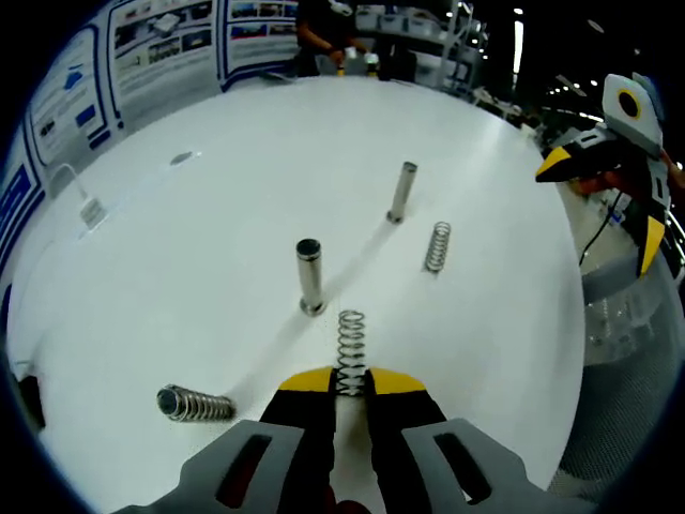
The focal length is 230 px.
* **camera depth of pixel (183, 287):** 14.1 cm
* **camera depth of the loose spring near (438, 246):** 18.5 cm
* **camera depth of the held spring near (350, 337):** 13.5 cm
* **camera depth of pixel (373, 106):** 48.3 cm
